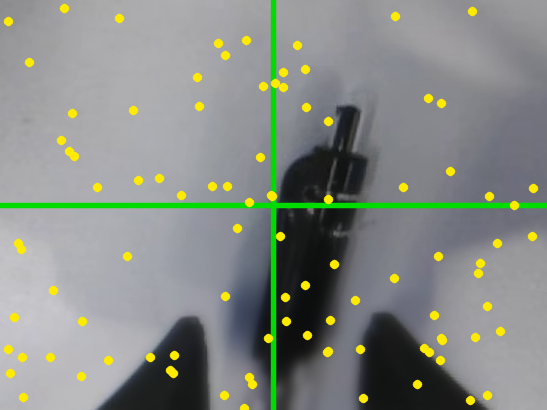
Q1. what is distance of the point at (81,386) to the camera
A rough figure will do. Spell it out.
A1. fourteen centimetres

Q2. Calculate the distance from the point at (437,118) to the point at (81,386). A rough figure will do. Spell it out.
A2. ten centimetres

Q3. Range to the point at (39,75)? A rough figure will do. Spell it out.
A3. thirteen centimetres

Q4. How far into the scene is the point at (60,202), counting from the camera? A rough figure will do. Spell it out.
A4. thirteen centimetres

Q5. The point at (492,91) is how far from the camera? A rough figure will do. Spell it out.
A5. twelve centimetres

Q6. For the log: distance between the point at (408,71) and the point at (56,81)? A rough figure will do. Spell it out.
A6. seven centimetres

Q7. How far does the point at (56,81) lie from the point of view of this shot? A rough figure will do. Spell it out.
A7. thirteen centimetres

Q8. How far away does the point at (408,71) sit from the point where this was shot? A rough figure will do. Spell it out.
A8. twelve centimetres

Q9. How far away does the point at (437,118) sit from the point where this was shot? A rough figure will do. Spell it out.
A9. twelve centimetres

